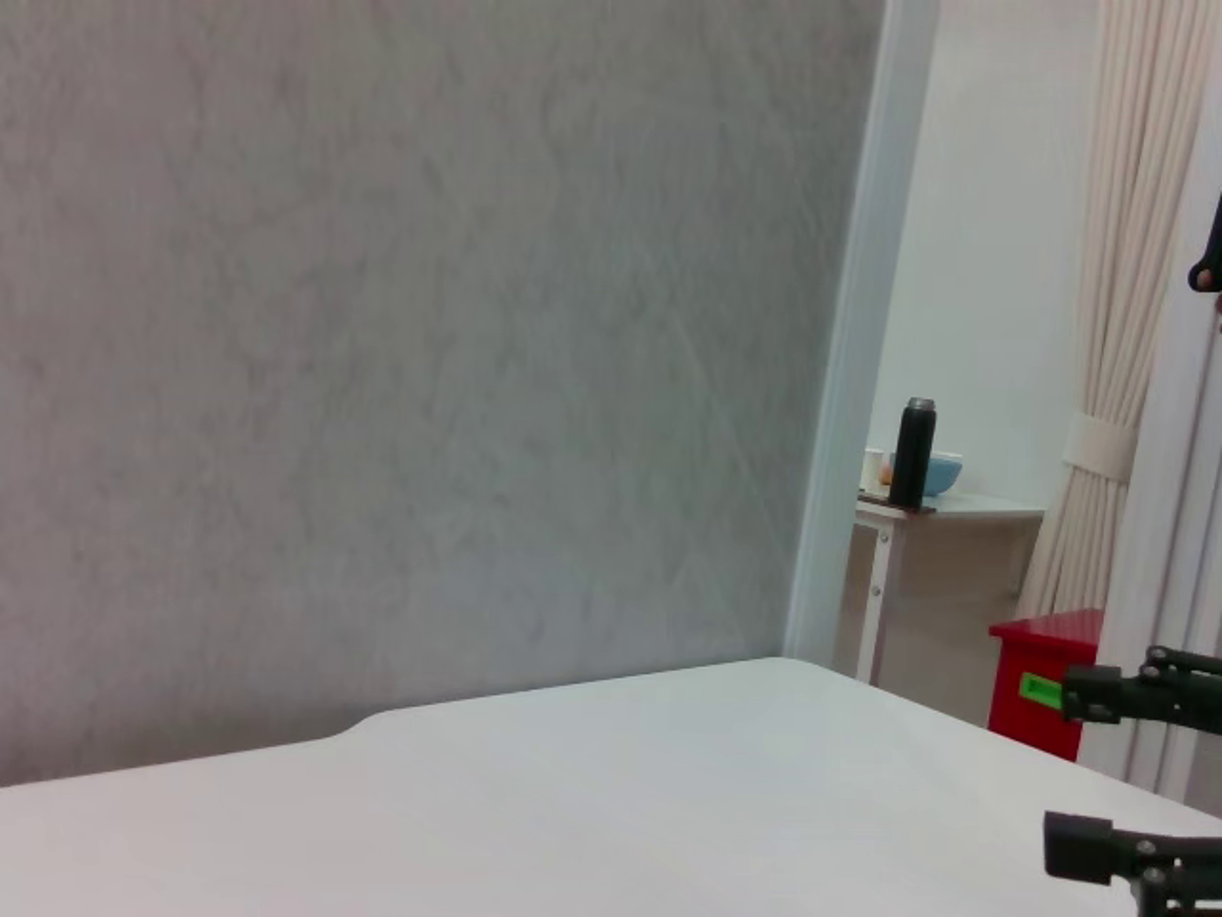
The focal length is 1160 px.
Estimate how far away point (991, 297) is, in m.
2.48
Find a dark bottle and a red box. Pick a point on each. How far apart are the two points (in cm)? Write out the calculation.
Dark bottle: at (913, 447), depth ≈ 211.0 cm
Red box: at (1041, 648), depth ≈ 184.3 cm
Gap in the image plane ≈ 34.3 cm
Depth gap = 211.0 - 184.3 = 26.7 cm
Straight-line distance = sqrt(gap in the image plane^2 + depth gap^2) = sqrt(34.3^2 + 26.7^2) = 43.5 cm
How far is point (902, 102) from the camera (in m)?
0.92
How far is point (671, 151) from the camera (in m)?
0.78
